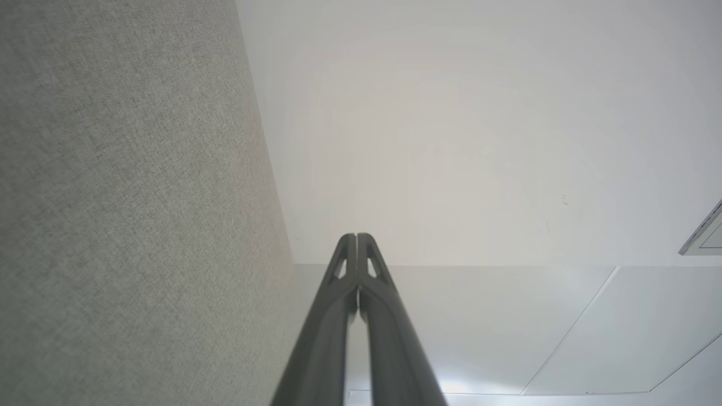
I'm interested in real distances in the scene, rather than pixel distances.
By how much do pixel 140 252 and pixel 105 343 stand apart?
1.87 inches

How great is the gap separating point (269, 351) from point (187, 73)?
1.110 ft

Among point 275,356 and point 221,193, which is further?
point 275,356

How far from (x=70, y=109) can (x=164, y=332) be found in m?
0.139

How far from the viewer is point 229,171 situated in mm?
251

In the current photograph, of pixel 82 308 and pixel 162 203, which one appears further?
pixel 162 203

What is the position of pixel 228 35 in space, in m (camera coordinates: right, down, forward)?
(-0.127, -0.149, 0.259)

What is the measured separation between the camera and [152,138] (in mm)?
160

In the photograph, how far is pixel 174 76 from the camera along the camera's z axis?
179 mm

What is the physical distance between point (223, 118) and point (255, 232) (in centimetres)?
13.0

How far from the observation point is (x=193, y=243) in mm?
197

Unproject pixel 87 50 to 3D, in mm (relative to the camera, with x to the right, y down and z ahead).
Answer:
(-128, -65, 120)

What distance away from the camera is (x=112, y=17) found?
13.3 centimetres

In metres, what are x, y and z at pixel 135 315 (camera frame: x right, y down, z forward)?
(-0.127, 0.071, 0.148)

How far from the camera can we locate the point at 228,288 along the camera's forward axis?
24.7 cm

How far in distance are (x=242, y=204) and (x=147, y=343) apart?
0.143 metres

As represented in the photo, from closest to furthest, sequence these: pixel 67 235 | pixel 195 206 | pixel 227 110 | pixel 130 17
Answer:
pixel 67 235 < pixel 130 17 < pixel 195 206 < pixel 227 110

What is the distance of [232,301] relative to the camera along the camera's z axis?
0.254 metres

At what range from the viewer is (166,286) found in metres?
0.171

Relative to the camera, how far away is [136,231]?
148 millimetres

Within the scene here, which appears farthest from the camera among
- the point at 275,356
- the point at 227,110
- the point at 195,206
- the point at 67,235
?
the point at 275,356

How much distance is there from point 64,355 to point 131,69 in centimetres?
14.5

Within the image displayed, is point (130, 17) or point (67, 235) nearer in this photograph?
point (67, 235)
